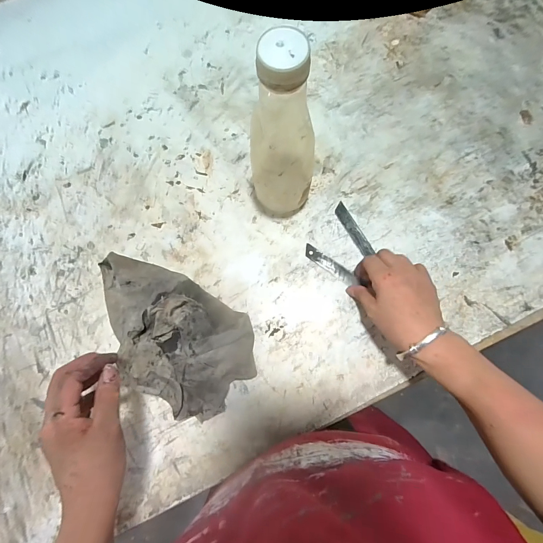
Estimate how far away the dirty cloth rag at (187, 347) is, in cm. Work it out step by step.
Edge pixels: (99, 266), (256, 366)
Physical size ≈ 22.4 cm
Size in pixels = sqrt((256 - 99)^2 + (366 - 266)^2) = 186 px
Focal length ≈ 310 px
Distance from the camera = focal length * physical size / size in pixels = 310 * 22.4 / 186 = 37.3 cm
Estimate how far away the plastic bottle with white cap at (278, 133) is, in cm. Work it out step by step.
Edge pixels: (283, 25), (282, 216)
Physical size ≈ 20.4 cm
Size in pixels = sqrt((283 - 282)^2 + (216 - 25)^2) = 191 px
Distance from the camera = focal length * physical size / size in pixels = 310 * 20.4 / 191 = 33.1 cm
